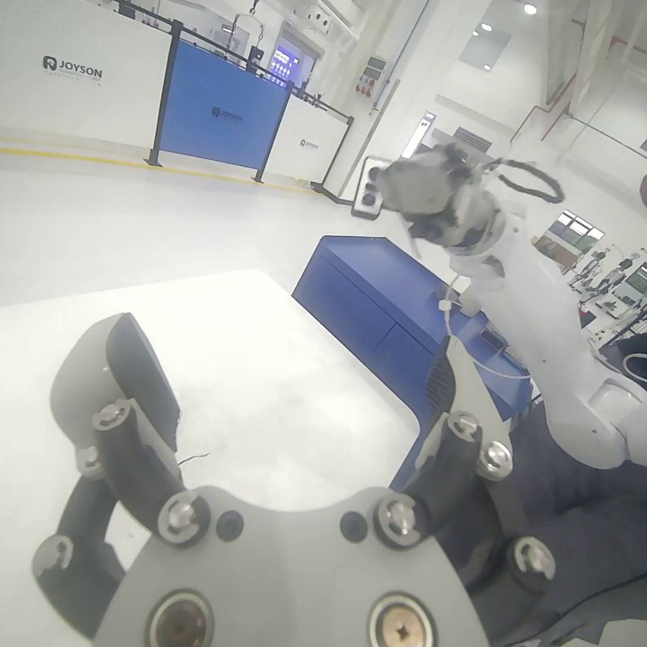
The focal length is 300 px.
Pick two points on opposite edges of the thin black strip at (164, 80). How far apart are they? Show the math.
True size ≈ 119.8 cm
Edge pixels: (152, 165), (174, 21)
Size in pixels = √((174 − 152)² + (165 − 21)²) = 146 px
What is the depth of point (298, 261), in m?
2.679
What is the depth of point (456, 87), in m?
4.972
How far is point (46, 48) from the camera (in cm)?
181.9
